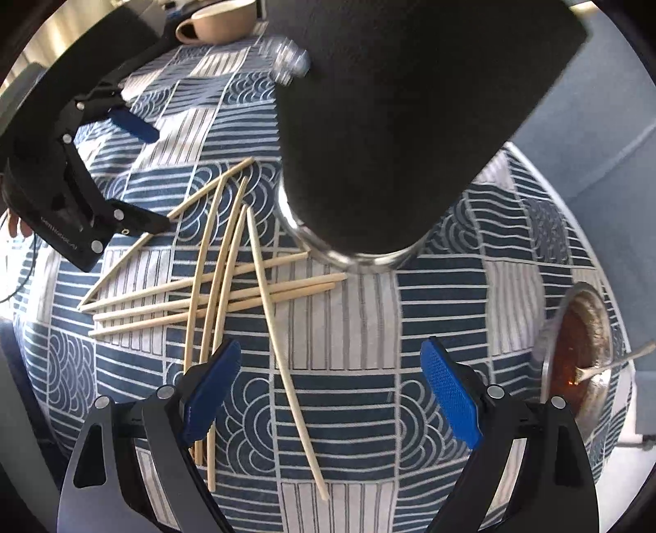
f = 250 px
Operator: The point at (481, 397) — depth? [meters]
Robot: It's 0.067 meters away.
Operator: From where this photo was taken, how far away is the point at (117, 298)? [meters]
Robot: About 0.132 meters.
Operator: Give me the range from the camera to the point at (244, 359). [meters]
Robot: I'd say 0.134 meters.
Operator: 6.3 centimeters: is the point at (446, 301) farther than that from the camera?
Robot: yes
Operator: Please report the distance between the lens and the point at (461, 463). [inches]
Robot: Estimated at 4.7 inches.
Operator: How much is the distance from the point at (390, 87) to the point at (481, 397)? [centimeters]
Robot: It comes to 9.8 centimeters.
